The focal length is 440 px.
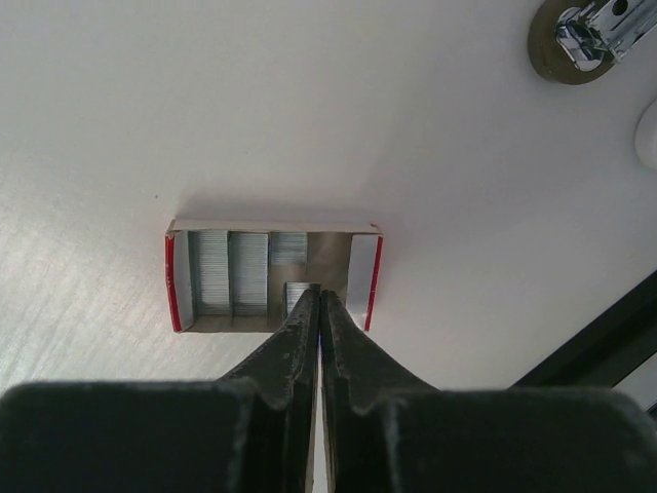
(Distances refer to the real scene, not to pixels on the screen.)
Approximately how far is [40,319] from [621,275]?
0.707 ft

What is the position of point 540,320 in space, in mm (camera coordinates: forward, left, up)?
(176, -84, -30)

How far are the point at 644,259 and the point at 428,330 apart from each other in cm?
8.7

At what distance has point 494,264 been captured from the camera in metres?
0.162

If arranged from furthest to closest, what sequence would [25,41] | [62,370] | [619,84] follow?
[62,370] > [619,84] > [25,41]

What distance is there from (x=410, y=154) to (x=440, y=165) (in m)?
0.011

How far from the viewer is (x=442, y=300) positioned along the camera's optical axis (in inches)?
6.55

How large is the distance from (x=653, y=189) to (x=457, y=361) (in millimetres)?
95

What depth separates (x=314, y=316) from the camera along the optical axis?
0.114 meters

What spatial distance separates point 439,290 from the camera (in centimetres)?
16.4

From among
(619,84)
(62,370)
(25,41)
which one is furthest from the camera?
(62,370)

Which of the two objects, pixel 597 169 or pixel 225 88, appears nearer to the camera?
pixel 225 88

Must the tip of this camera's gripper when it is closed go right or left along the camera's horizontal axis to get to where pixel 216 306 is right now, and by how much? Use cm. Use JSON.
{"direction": "left", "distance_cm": 3.5}

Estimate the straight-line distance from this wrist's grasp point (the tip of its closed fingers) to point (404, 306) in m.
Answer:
0.036

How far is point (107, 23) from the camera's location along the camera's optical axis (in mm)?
117

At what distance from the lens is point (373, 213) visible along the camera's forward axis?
14.9cm

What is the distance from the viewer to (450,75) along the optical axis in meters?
0.133

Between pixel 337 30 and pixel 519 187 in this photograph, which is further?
pixel 519 187

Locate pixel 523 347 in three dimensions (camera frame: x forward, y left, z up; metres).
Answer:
(0.180, -0.079, -0.041)

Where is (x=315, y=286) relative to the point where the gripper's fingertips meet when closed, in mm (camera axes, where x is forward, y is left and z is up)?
(1, 1, 4)

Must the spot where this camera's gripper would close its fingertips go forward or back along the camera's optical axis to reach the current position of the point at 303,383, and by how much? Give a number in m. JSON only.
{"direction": "back", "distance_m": 0.074}

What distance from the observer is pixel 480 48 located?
131 millimetres

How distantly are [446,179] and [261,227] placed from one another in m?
0.063

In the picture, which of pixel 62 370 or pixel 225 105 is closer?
pixel 225 105

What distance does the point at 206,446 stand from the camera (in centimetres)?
3.1

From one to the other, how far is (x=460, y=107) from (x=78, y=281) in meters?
0.137

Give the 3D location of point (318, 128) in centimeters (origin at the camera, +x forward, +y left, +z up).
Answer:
(13.5, 0.3, 3.6)
